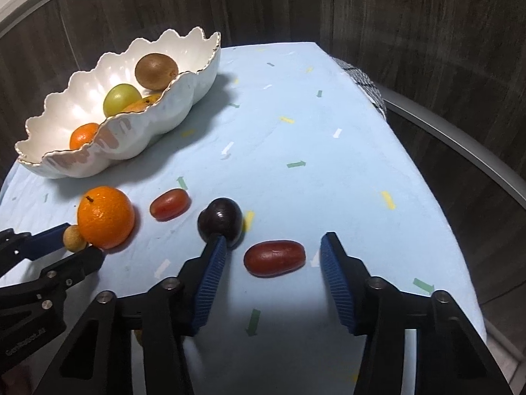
Which way along the image's horizontal axis does the plum need to go to meet the light blue cloth at pixel (326, 142)? Reply with left or right.
right
If the robot picked up the light blue cloth at pixel (326, 142) and set it down at the plum, would the object move farther from the camera or closer to the camera?
closer
Please state whether the light blue cloth at pixel (326, 142) is down or up from the red oblong fruit at pixel (274, 258) in the image frame.
up
The plum at pixel (220, 220) needs to end up where the red oblong fruit at pixel (274, 258) is; how far left/right, up/down and forward/back should it go by the camera's axes? Use centimetres. Count right and down and forward as positive.
[2.9, 1.8, -0.8]
